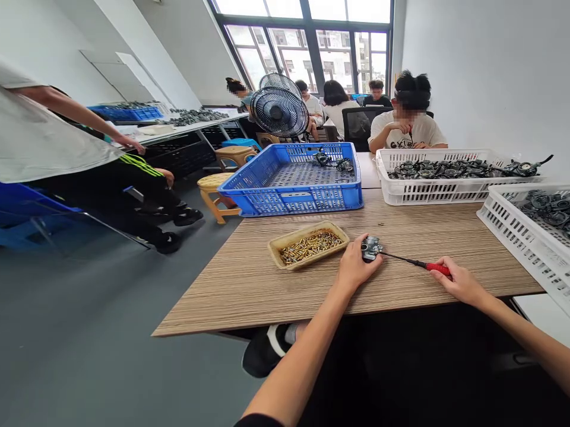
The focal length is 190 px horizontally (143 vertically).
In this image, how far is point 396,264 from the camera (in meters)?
0.410

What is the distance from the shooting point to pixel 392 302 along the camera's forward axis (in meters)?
0.341

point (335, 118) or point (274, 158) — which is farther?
point (335, 118)

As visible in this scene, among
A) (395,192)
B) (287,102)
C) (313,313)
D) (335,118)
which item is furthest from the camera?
(335,118)

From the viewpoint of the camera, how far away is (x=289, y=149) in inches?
44.39

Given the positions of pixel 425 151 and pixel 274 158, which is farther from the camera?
pixel 274 158

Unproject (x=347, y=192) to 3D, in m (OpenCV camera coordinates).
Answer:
(0.183, -0.093, 0.611)

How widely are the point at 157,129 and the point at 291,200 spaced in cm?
212.3

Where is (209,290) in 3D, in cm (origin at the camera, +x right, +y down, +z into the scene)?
(-14.5, 22.4, 55.0)

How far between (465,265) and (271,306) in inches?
17.81

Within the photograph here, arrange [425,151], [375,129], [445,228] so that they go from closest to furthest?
[445,228] < [425,151] < [375,129]

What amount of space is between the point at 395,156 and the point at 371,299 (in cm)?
82.1

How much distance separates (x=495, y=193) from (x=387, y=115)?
99.0 centimetres

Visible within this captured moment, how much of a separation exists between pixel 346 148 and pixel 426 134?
0.602 m

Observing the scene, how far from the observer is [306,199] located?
2.206 ft

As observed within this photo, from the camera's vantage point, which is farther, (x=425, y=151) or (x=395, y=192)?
(x=425, y=151)

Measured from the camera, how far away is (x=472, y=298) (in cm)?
24.3

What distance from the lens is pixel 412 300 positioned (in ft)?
1.067

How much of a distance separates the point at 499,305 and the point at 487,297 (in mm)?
24

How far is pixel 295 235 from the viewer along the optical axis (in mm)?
576

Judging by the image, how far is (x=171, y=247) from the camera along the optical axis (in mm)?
1969

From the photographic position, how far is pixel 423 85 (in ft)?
2.390

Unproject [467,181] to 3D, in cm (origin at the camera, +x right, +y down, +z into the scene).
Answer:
(56.5, -14.8, 44.7)
